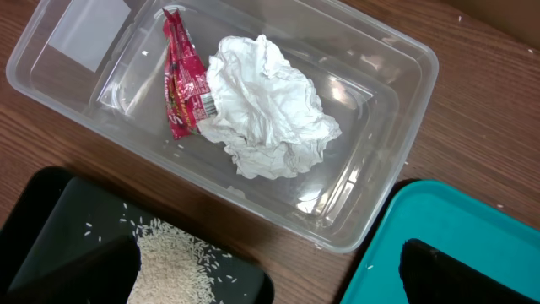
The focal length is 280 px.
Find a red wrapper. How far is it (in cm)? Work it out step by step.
Pixel: (188, 97)
Endpoints: (166, 75), (203, 66)
Size in the image = √((203 − 166)² + (75 − 66)²) = 38 px
Physical size ≈ 4.2 cm
Distance from the camera = focal length × physical size / size in the image = 280 × 4.2 / 38 = 30.9 cm
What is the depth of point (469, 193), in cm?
32.1
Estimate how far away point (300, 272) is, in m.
0.308
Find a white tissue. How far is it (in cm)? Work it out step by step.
Pixel: (272, 127)
Endpoints: (210, 56), (311, 166)
Size in the image = √((311 − 210)² + (166 − 56)²) = 149 px
Physical size ≈ 16.3 cm
Distance from the camera = focal length × physical size / size in the image = 280 × 16.3 / 149 = 30.6 cm
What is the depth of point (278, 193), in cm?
31.3
